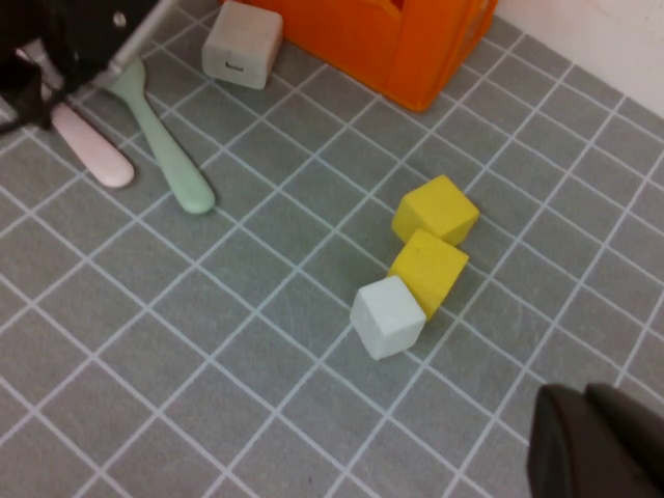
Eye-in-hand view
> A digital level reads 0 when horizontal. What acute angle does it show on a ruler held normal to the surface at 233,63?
around 8°
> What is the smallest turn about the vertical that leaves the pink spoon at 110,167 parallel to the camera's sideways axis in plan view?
around 44°
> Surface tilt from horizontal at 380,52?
around 90°
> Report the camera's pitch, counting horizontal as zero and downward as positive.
around 58°
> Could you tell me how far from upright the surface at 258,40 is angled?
around 88°
